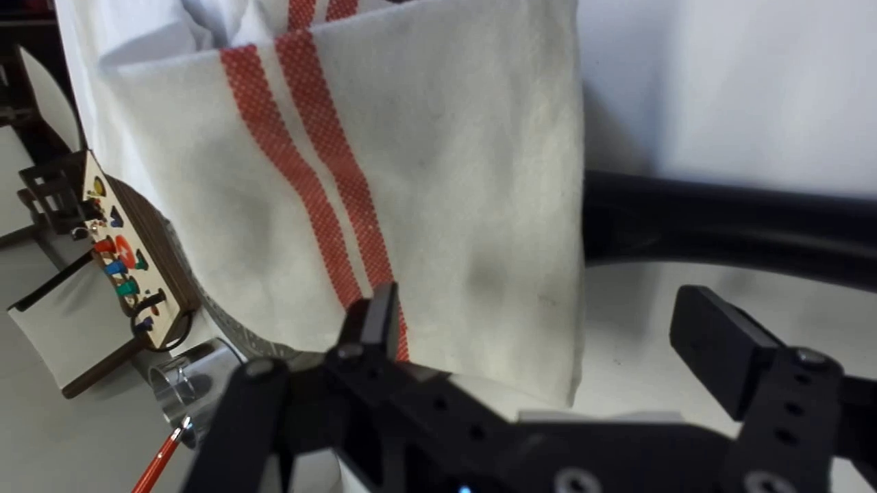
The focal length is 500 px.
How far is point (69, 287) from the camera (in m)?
1.639
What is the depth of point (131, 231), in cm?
52.0
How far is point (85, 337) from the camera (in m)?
1.549
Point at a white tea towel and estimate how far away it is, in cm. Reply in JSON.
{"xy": [354, 151], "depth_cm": 15.4}
